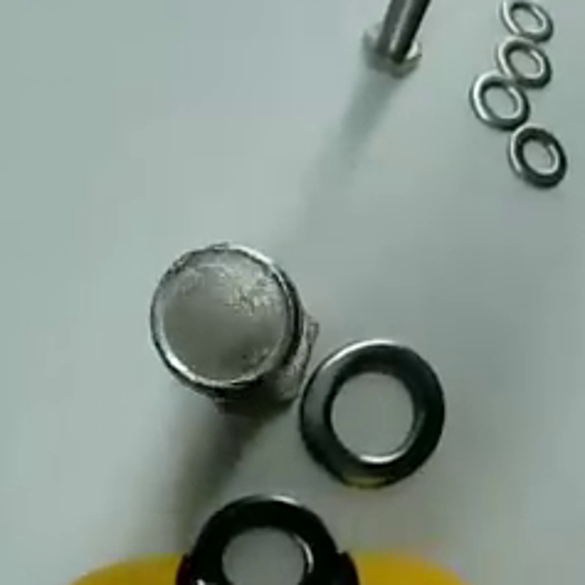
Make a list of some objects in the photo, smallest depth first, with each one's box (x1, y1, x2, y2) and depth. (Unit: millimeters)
- silver metal cylinder: [151, 244, 316, 407], 62 mm
- small metal washer: [299, 341, 444, 489], 123 mm
- small metal washer: [471, 72, 531, 131], 131 mm

